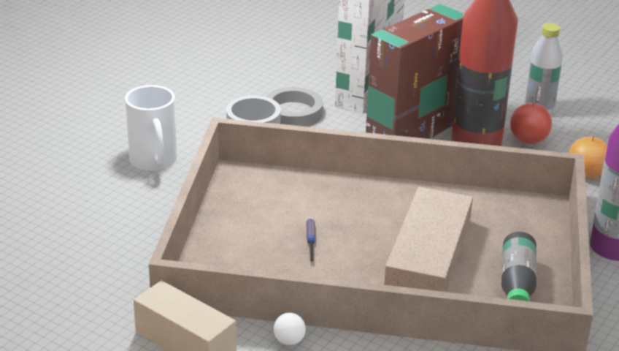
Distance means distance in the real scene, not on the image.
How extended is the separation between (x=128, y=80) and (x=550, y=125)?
765 millimetres

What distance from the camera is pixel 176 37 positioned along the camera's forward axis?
2.432 metres

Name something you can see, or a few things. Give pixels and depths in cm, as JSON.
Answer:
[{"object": "mug", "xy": [151, 127], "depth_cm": 199.1}, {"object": "bottle", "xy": [545, 69], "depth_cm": 215.5}]

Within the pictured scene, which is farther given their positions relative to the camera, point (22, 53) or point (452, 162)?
point (22, 53)

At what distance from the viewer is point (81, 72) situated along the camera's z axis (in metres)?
2.305

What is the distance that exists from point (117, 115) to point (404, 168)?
20.67 inches

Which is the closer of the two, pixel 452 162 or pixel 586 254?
pixel 586 254

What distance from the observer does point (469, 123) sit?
2077 millimetres

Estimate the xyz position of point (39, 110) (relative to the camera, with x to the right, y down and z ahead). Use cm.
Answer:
(-47.5, -11.3, 218.7)

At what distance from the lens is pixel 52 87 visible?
225.7cm

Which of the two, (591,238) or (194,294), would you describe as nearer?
(194,294)

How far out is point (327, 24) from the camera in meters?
2.496

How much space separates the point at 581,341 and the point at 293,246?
0.453m

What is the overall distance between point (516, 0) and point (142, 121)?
98.0 centimetres

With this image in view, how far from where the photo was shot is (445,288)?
69.44 inches

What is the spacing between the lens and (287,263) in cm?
183.2

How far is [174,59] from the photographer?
2.357 metres

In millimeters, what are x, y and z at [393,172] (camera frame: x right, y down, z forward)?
(137, -5, 2024)
